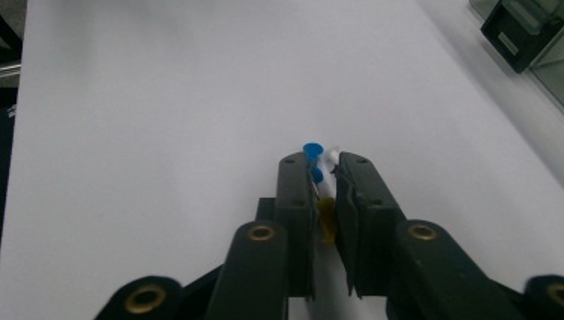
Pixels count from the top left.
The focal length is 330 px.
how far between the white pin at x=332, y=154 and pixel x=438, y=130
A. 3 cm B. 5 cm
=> B
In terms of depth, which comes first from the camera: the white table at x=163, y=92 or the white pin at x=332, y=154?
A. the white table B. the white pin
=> B
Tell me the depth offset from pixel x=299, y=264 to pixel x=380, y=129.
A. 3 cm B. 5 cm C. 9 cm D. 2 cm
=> B
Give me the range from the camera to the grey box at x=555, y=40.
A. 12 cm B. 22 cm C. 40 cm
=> A
